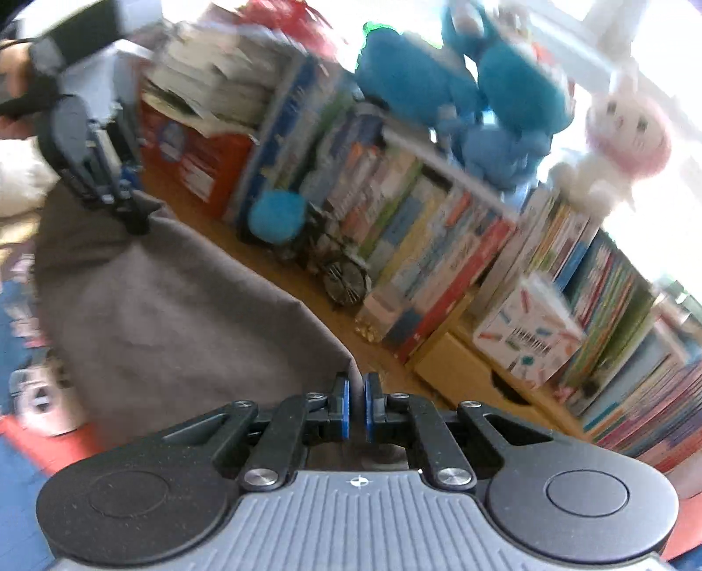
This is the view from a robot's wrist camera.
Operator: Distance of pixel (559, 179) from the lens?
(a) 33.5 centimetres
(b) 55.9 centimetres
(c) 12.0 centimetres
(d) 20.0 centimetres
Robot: (a) 33.5 centimetres
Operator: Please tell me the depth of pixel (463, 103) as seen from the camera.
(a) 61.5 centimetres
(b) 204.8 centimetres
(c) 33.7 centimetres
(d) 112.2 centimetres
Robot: (c) 33.7 centimetres
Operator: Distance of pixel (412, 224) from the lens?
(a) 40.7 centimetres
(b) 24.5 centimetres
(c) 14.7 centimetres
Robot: (a) 40.7 centimetres
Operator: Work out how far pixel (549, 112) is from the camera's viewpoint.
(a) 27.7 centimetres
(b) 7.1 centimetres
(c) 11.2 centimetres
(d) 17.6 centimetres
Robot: (a) 27.7 centimetres
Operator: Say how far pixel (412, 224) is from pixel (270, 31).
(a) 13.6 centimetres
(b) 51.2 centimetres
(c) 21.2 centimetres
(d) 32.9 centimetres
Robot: (d) 32.9 centimetres
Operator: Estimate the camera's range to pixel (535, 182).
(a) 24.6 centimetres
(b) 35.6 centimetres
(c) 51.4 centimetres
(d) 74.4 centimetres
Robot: (b) 35.6 centimetres
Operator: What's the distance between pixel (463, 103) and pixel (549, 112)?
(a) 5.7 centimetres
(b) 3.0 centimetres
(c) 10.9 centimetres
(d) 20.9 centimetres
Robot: (c) 10.9 centimetres
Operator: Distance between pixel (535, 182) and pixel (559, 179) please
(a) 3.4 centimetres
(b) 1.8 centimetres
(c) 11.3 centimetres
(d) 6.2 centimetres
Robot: (a) 3.4 centimetres
